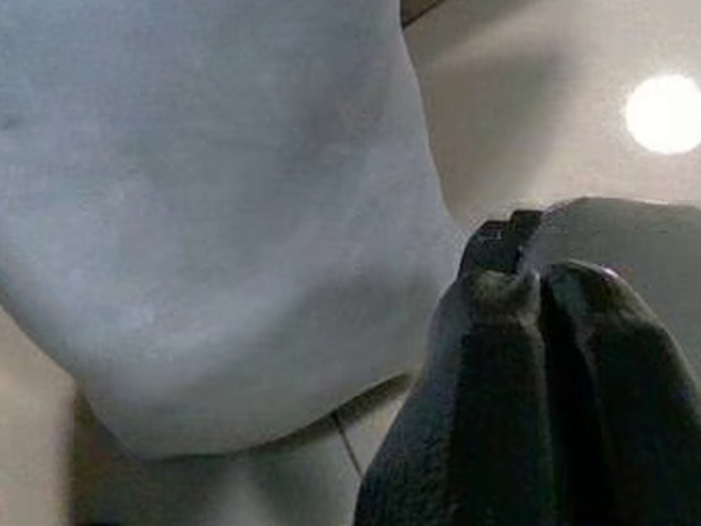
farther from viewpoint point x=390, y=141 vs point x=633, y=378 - point x=390, y=141
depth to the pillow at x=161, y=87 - 0.30 metres
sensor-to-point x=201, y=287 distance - 0.37 metres
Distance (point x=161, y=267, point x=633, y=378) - 0.31 metres
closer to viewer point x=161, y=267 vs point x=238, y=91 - point x=238, y=91
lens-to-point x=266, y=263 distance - 0.37 metres
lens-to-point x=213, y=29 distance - 0.29 metres
